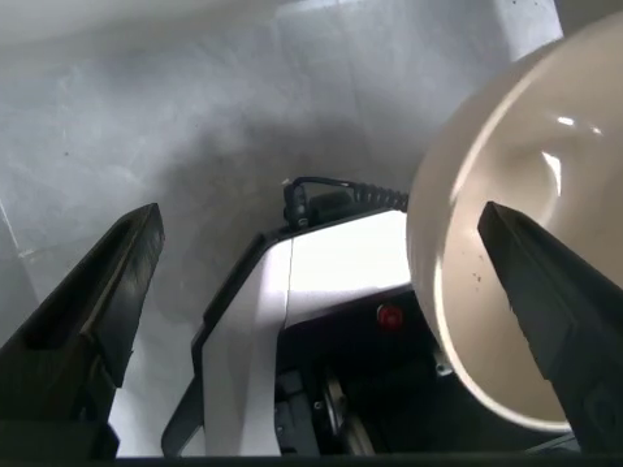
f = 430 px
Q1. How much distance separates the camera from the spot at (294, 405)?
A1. 0.482 metres

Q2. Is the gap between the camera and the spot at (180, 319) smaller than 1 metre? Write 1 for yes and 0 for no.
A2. 1

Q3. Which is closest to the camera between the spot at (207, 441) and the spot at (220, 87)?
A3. the spot at (207, 441)

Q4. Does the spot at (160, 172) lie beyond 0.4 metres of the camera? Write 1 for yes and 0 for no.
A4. 1

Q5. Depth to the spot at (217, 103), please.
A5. 0.601 metres

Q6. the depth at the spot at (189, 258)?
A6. 0.649 metres

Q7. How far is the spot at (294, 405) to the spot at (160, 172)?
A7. 0.369 metres

